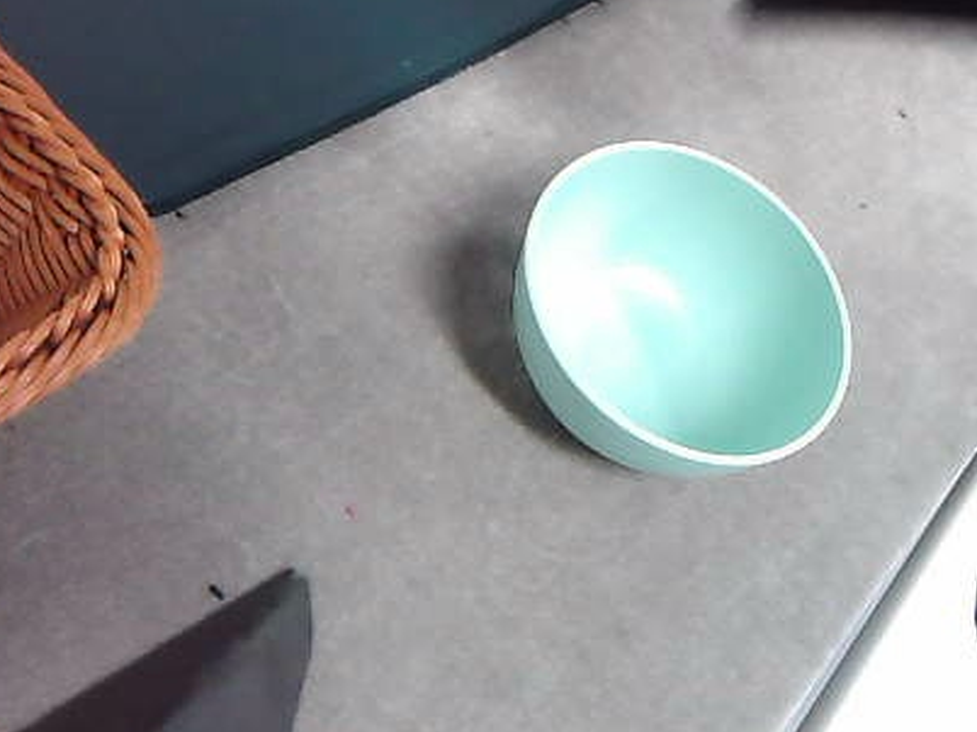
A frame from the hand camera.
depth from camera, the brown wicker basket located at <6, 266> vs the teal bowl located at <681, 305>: closer
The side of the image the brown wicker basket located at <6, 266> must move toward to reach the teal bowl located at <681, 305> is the right.
